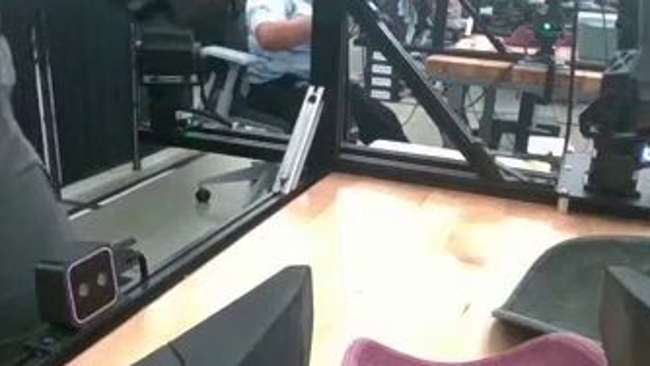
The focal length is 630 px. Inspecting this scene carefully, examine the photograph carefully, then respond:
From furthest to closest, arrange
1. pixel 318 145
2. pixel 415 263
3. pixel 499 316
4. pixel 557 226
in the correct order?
1. pixel 318 145
2. pixel 557 226
3. pixel 415 263
4. pixel 499 316

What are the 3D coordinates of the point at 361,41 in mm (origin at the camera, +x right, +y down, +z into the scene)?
(47, -174, 784)

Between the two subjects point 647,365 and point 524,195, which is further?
point 524,195

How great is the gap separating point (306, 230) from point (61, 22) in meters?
2.344

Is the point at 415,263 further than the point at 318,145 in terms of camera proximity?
No

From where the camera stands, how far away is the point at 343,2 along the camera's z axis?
74.7cm

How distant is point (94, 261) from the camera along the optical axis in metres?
0.451

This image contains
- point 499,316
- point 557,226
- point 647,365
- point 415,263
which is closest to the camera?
point 647,365

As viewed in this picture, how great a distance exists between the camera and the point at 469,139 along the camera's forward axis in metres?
0.759

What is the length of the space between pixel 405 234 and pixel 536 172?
0.237 meters

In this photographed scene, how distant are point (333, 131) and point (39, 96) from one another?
2177mm

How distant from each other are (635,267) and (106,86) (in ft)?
8.967

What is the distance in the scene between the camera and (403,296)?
1.690 feet

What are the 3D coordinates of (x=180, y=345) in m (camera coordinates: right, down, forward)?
(-0.017, 0.020, 0.077)

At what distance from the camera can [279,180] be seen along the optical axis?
0.730 meters

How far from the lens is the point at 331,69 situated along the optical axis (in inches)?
30.49

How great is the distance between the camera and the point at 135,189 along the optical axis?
2.834m

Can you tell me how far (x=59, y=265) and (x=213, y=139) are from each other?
1.501 feet

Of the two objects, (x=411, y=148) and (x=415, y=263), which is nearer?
(x=415, y=263)

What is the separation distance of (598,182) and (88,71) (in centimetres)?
250.3

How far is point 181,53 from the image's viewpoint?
0.823 meters

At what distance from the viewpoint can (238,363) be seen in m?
0.073

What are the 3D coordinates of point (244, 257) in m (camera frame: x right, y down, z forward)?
(-0.071, 0.068, 0.577)
